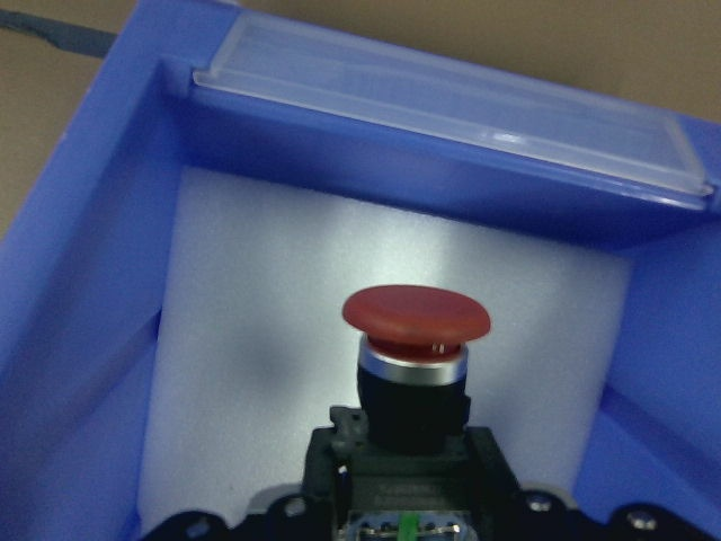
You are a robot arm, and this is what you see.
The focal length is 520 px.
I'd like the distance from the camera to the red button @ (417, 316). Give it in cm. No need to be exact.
Maybe 13 centimetres.
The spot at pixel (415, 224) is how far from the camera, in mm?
About 194 millimetres.
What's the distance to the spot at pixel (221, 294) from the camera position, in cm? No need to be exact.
Roughly 19 centimetres from the viewpoint.
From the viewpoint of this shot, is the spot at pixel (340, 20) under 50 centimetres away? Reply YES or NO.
YES.
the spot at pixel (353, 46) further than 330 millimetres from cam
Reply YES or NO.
NO.
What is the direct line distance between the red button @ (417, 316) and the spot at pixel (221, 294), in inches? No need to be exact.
~3 inches
